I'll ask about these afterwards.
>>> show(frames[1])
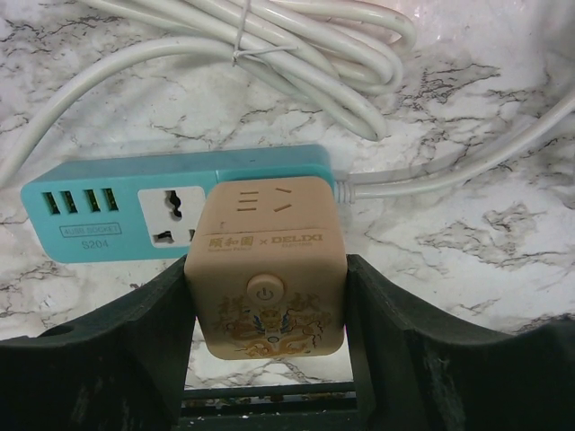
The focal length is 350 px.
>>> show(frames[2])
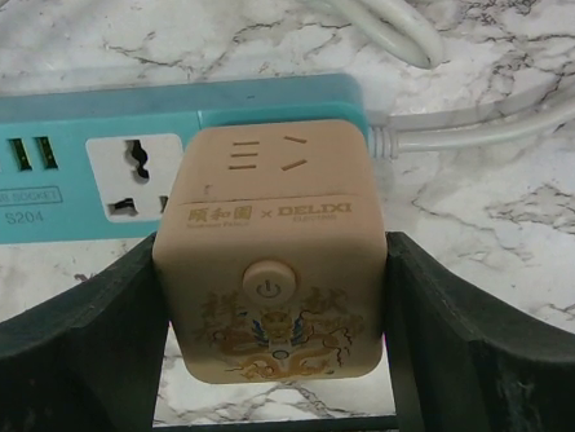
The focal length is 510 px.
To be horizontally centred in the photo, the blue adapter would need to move right.
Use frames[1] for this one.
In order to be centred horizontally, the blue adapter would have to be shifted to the right.
